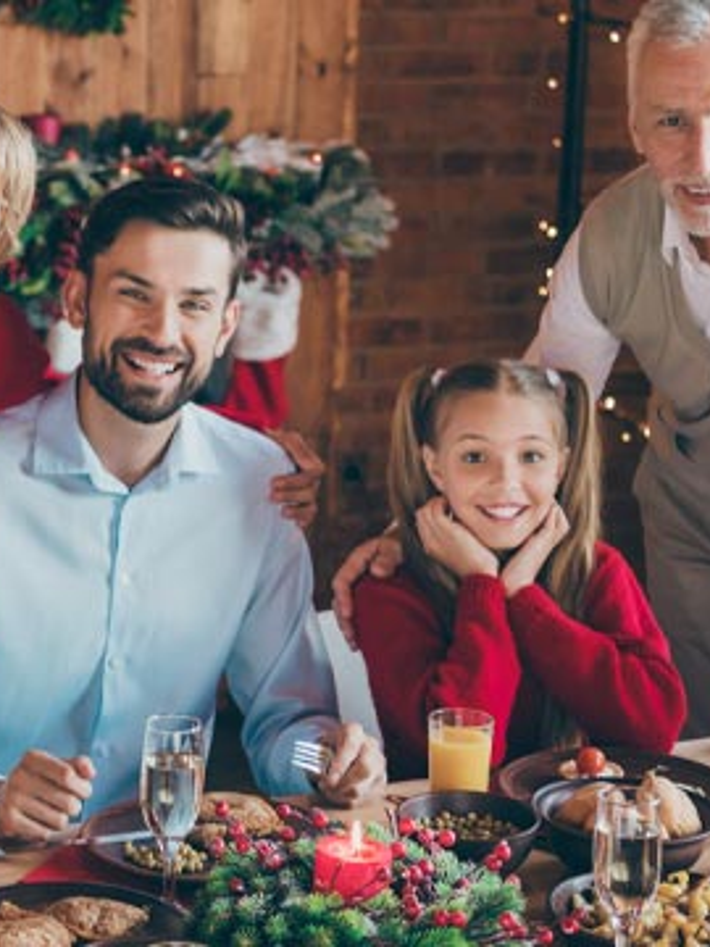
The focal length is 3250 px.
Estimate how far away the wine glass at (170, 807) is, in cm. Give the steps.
Opposite edges: (183, 714), (171, 880)
Real span ≈ 14.8 cm
Apparent span = √((183 − 171)² + (880 − 714)²) = 166 px
Distance from the camera = focal length × real span / apparent span = 3250 × 14.8 / 166 = 289.8 cm
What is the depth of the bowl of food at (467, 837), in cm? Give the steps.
Opposite edges: (398, 802), (535, 845)
Real span ≈ 14.0 cm
Apparent span = √((535 − 398)² + (845 − 802)²) = 144 px
Distance from the camera = focal length × real span / apparent span = 3250 × 14.0 / 144 = 316.0 cm
